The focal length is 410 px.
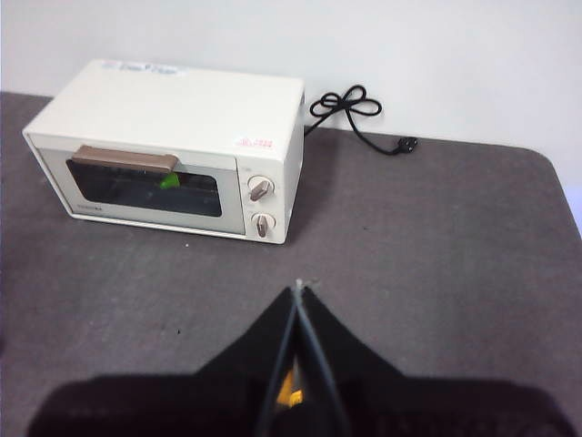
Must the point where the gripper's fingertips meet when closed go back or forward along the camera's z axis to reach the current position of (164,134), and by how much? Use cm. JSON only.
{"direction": "forward", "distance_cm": 42.7}

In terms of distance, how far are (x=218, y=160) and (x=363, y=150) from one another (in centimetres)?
41.4

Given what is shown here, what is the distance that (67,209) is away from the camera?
0.66m

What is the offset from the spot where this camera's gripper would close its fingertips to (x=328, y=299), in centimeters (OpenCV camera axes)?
(4.5, 9.6, 49.9)

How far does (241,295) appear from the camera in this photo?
62.1 centimetres

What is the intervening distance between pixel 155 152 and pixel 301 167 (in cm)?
29.6

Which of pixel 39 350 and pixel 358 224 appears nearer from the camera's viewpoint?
pixel 39 350

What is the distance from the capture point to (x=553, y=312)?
2.036ft

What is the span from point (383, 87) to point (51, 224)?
665 millimetres

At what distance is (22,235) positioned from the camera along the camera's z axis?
0.68 m

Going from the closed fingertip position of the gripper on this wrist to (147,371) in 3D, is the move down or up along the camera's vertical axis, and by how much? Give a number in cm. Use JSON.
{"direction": "down", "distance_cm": 17.3}

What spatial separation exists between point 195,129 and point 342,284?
318 millimetres

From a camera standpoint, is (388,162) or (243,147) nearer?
(243,147)

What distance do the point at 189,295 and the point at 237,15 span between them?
520 mm

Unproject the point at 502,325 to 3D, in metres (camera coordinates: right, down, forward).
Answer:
(0.299, 0.159, 0.604)

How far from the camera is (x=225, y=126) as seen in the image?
22.26 inches

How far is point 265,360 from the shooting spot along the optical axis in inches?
3.32

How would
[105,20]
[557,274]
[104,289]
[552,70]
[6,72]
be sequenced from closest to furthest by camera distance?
[104,289], [557,274], [552,70], [105,20], [6,72]

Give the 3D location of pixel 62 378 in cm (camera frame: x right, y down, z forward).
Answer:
(-30.3, 20.7, 52.8)

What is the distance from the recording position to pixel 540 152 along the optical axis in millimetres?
894

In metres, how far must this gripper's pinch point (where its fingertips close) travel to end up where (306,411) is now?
0.03

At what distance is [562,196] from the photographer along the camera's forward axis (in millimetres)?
795

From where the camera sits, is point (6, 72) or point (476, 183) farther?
point (6, 72)

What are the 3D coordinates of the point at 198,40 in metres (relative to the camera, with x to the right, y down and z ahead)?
(-0.198, -0.351, 0.817)

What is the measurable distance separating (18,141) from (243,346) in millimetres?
959

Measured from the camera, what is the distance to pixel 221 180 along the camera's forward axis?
1.863ft

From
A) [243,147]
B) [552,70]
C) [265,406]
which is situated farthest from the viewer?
[552,70]
